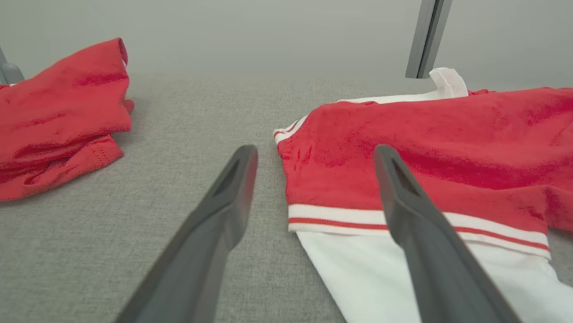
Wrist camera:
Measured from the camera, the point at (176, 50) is seven hundred twenty millimetres away.
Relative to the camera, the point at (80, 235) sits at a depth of two hundred fourteen millimetres.
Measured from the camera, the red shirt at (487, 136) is two hundred forty-nine millimetres away.
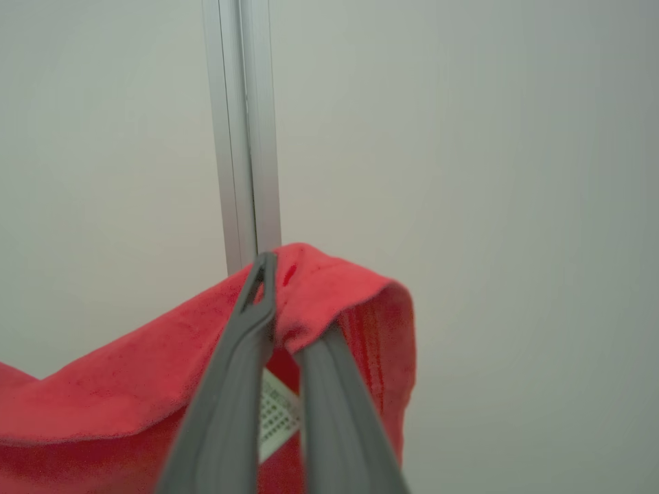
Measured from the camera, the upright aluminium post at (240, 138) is three hundred seventy millimetres away.
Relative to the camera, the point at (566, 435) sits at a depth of four hundred seventeen millimetres.
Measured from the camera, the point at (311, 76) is three hundred thirty-seven millimetres away.
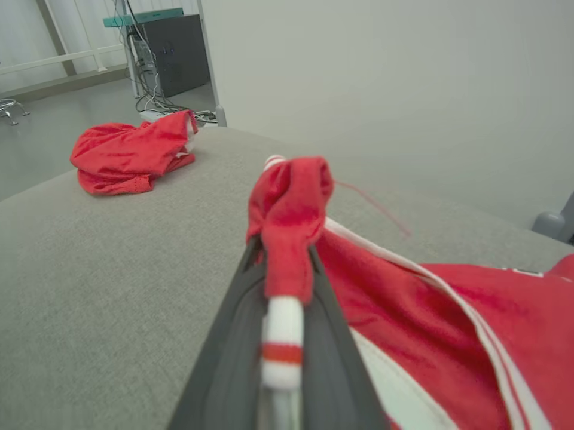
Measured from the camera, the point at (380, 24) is five hundred forty-four millimetres away.
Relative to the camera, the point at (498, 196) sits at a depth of five hundred thirty-four millimetres.
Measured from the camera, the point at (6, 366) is two hundred millimetres away.
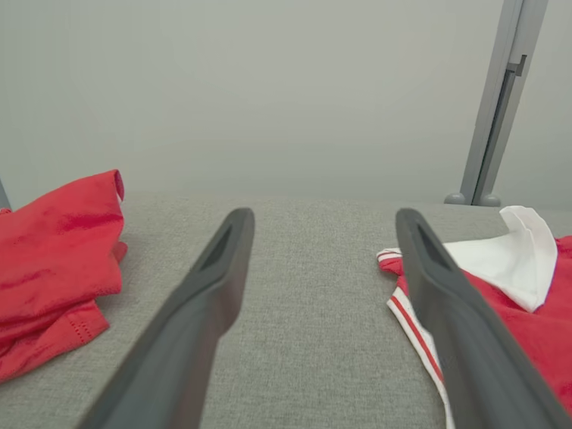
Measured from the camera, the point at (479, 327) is sixty-six millimetres away.
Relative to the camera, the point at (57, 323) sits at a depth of two hundred fifty millimetres.
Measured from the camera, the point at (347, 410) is two hundred one millimetres away.
